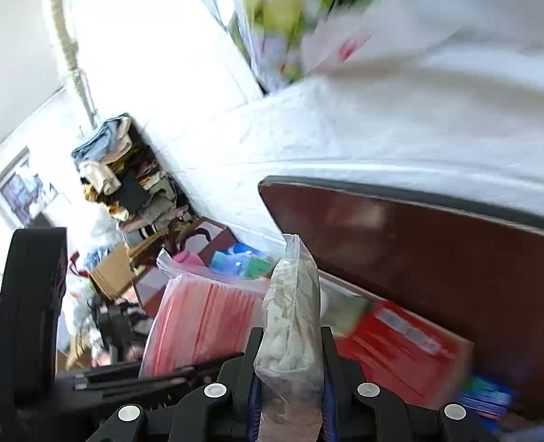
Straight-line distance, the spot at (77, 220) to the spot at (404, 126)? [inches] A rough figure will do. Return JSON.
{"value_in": 58}

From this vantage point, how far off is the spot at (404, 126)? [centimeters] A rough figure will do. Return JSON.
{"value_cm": 17}

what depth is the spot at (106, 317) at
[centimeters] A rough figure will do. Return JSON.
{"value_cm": 61}

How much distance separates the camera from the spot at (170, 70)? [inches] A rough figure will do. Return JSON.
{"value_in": 14}

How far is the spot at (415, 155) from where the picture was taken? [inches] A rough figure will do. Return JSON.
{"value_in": 7}

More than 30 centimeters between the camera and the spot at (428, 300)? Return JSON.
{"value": false}

